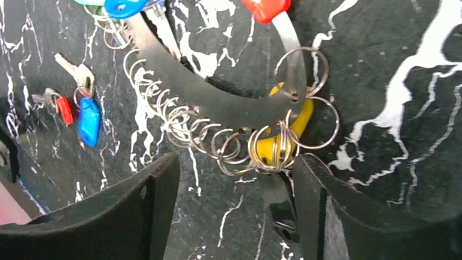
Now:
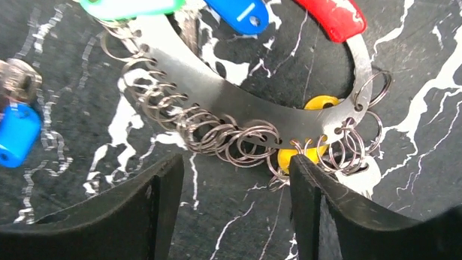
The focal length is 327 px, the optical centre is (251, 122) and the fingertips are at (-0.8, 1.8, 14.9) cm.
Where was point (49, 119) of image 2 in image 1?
[104, 109]
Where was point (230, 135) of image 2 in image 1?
[204, 127]
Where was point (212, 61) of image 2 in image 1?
[188, 54]
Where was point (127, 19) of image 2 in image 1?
[119, 24]
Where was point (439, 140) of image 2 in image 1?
[436, 140]
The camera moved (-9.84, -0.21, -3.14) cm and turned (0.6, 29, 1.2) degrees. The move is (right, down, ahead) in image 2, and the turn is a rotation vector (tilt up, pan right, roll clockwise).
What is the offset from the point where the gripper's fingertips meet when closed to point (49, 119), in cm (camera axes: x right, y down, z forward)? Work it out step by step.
Same point in image 1: (104, 109)
Lens distortion: small
Corrected for the turn = (104, 109) rotated by (-0.6, -29, -1.2) degrees = (-186, 114)
Parallax in x = -186 - 49 = -235 px
Pixels from centre = -186 - 251 = -437 px
Depth = (focal length * move right - pixels from centre * move ahead) / parallax = (327 * (-9.84) - (-437) * (-3.14)) / (-235) = (-3217.68 - 1372.18) / (-235) = -4589.86 / (-235) = 19.5 cm
Right of the camera: about -12.2 cm
Down from the camera: about -0.2 cm
From the fingertips = (right, down, depth) - fingertips = (-12.2, -0.2, 19.5) - (-0.8, 1.8, 14.9) = (-11.4, -2.0, 4.6) cm
Would the fingertips close on that exact spot? no
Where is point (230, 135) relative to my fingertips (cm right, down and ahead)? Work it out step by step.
Same point in image 1: (204, 127)
Lens distortion: small
Corrected for the turn = (204, 127) rotated by (-0.6, -29, -1.2) degrees = (3, 135)
Parallax in x = 3 - 230 = -227 px
Pixels from centre = 3 - 251 = -248 px
Depth = (focal length * move right - pixels from centre * move ahead) / parallax = (327 * (-9.84) - (-248) * (-3.14)) / (-227) = (-3217.68 - 778.72) / (-227) = -3996.4 / (-227) = 17.6 cm
Right of the camera = (x - centre x) * depth / focal length = (230 - 251) * 17.6 / 327 = -1.1 cm
Down from the camera = (y - centre y) * depth / focal length = (135 - 122) * 17.6 / 327 = 0.7 cm
From the fingertips = (right, down, depth) - fingertips = (-1.1, 0.7, 17.6) - (-0.8, 1.8, 14.9) = (-0.3, -1.1, 2.7) cm
Would the fingertips close on that exact spot? no
